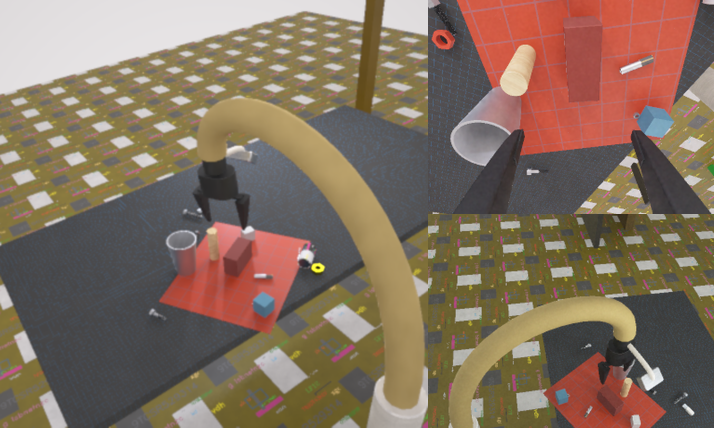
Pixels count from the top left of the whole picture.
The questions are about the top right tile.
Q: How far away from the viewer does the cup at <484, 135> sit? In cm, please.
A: 25 centimeters
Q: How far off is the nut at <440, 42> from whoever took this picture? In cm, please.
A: 23 centimeters
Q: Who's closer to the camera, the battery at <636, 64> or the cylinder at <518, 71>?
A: the cylinder
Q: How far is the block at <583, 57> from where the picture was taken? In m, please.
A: 0.20 meters
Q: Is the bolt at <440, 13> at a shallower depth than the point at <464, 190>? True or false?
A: true
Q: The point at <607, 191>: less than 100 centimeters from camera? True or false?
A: false
